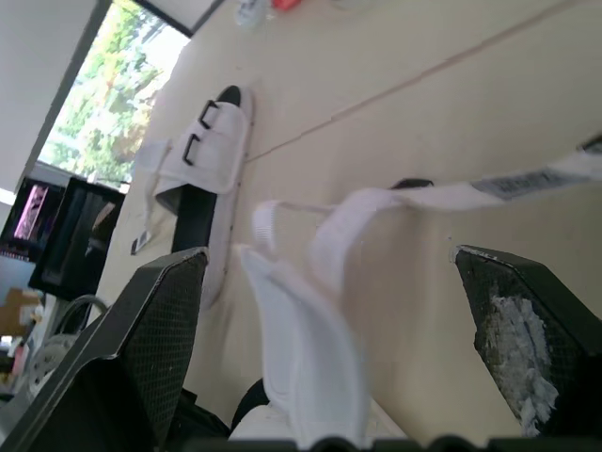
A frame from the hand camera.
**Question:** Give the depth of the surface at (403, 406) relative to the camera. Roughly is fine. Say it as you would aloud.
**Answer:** eighteen centimetres

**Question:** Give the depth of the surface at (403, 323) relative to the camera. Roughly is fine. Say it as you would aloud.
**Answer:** nineteen centimetres

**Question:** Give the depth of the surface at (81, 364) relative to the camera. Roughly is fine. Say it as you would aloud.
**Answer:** six centimetres

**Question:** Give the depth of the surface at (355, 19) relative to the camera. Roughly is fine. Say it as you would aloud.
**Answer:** thirty-one centimetres

